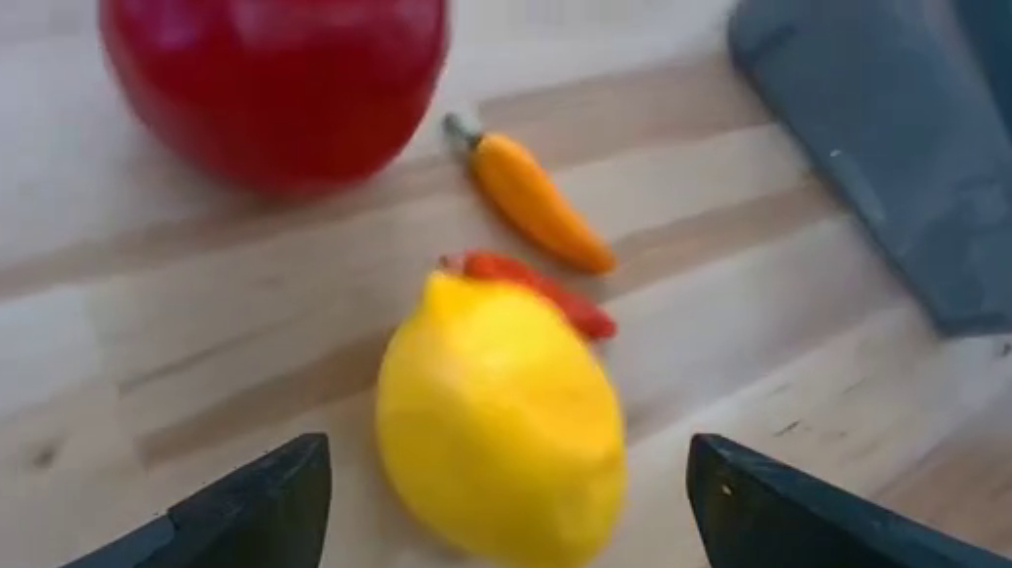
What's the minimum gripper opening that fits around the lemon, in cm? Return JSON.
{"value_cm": 5.7}
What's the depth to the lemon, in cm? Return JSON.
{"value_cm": 12.0}
